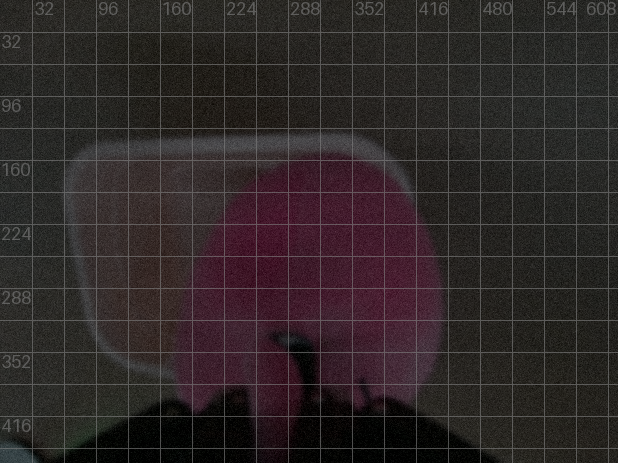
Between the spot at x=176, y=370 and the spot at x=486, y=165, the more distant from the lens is the spot at x=486, y=165.
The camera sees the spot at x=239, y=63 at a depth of 427 millimetres.
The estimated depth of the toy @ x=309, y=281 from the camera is 153 millimetres.
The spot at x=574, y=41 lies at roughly 336 millimetres from the camera.
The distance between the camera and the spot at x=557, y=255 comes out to 381 millimetres.
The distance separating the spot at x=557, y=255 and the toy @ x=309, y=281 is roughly 341 millimetres.
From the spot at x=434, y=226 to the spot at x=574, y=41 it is 209 millimetres.
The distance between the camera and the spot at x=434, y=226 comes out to 409 millimetres.
